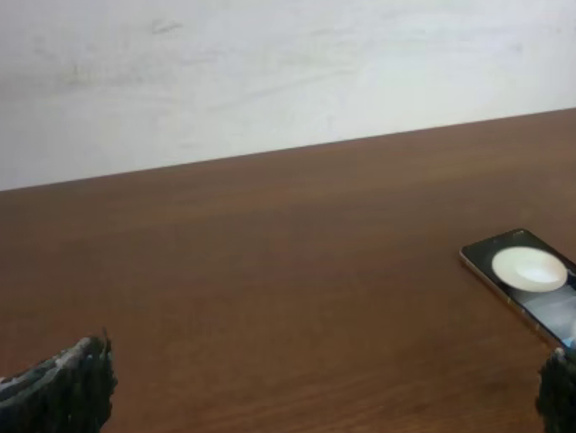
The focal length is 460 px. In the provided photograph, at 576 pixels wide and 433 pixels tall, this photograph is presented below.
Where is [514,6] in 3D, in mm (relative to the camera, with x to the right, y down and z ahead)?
(290, -270, 559)

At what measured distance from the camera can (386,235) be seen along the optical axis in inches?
16.86

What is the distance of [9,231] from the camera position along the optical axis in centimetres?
52.6

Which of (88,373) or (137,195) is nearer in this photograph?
(88,373)

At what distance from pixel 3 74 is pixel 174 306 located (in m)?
0.36

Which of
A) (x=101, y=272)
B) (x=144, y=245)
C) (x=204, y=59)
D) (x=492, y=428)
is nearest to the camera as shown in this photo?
(x=492, y=428)

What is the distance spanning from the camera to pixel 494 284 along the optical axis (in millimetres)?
344

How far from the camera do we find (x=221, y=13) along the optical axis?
1.762ft

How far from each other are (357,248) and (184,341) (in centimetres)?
16.8

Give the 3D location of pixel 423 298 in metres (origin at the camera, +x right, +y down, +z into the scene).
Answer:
(0.105, 0.063, 0.350)

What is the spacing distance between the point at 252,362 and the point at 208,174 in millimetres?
315

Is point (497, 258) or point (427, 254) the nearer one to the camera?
point (497, 258)

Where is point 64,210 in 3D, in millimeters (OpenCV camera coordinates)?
(-253, -8, 554)

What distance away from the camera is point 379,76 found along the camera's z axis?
589mm

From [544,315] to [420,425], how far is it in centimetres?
12.5

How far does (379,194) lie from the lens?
0.49 m

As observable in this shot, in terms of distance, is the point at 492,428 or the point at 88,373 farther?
the point at 492,428

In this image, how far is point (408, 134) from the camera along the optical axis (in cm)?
62.5

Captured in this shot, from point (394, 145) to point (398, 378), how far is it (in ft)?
1.22

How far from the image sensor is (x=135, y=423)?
11.56 inches

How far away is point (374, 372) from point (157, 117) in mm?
427

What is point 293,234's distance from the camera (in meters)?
0.45

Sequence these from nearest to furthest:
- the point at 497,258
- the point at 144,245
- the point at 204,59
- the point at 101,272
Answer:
the point at 497,258
the point at 101,272
the point at 144,245
the point at 204,59
